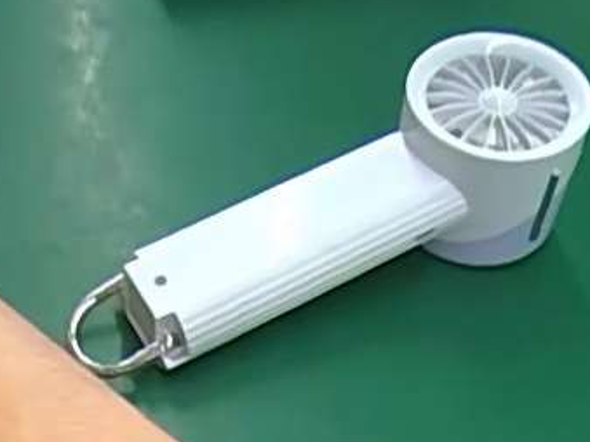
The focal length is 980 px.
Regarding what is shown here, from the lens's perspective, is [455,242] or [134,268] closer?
[134,268]

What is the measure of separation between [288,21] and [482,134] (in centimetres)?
17.5

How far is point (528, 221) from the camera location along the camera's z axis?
13.92 inches

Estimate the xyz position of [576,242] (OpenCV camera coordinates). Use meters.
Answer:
(0.105, 0.008, 0.374)

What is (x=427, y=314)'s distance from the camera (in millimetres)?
352

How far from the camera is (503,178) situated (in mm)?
335

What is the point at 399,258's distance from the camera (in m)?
0.35

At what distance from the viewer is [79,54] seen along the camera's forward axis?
42.0 cm

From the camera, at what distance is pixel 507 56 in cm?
35.5

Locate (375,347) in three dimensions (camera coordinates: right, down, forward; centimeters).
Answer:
(2.7, 4.3, 33.7)

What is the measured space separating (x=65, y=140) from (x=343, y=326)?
14.1 cm

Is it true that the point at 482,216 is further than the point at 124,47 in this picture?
No

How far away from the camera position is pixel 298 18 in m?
0.49

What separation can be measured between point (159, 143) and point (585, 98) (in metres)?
0.16

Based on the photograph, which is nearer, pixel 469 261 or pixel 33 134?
pixel 469 261

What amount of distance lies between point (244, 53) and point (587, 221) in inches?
7.38

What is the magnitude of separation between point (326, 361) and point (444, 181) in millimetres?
74

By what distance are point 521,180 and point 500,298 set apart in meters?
0.05

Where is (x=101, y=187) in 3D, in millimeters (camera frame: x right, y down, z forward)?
(-75, -13, 374)

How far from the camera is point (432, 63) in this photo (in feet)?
1.17

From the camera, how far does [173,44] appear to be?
1.507 feet

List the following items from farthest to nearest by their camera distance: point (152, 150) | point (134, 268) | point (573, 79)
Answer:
1. point (152, 150)
2. point (573, 79)
3. point (134, 268)

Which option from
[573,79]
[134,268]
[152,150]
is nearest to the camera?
[134,268]
